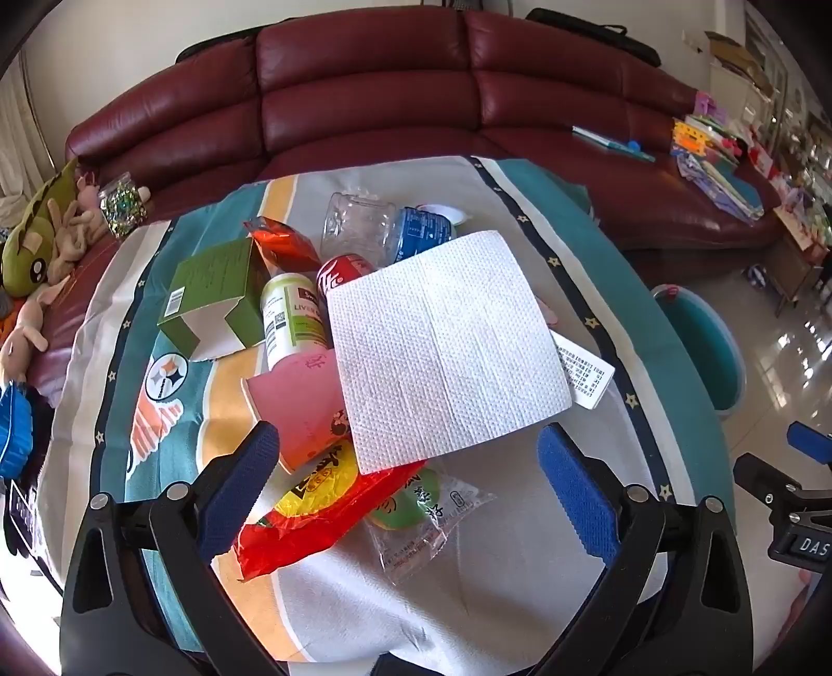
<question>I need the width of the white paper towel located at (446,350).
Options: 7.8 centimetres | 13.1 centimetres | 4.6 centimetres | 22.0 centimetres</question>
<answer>13.1 centimetres</answer>
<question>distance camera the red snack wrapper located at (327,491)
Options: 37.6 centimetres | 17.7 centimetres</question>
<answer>17.7 centimetres</answer>
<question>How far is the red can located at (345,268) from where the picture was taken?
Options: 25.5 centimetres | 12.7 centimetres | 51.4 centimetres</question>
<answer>25.5 centimetres</answer>
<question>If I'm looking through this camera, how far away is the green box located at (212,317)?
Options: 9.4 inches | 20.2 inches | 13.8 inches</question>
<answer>9.4 inches</answer>
